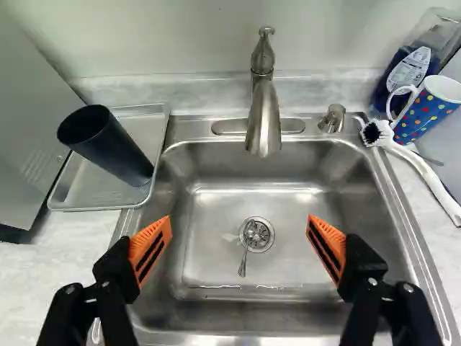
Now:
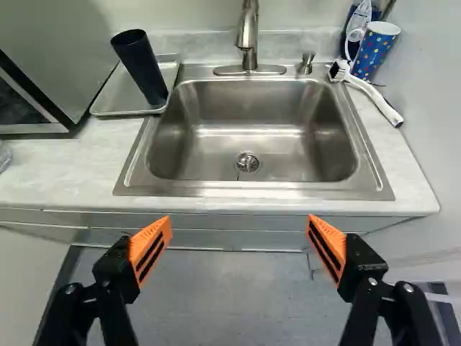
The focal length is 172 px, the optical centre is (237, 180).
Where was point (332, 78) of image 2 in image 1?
[368, 142]
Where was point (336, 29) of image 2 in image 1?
[372, 73]
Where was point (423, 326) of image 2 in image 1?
on the gripper
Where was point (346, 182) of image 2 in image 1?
hidden
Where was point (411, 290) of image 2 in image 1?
on the gripper
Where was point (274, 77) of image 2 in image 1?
[290, 137]
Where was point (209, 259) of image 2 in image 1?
hidden
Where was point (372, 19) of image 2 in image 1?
[427, 72]
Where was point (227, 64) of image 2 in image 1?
[230, 116]
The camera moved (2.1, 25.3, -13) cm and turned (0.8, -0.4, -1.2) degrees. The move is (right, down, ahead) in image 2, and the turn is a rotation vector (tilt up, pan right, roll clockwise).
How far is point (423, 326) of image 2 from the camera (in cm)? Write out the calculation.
Match in image 1: it moves with the camera, so can't triangulate
Depth ≈ 7.8 cm
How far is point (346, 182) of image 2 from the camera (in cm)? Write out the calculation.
Match in image 1: hidden, so can't triangulate
Depth ≈ 38.9 cm
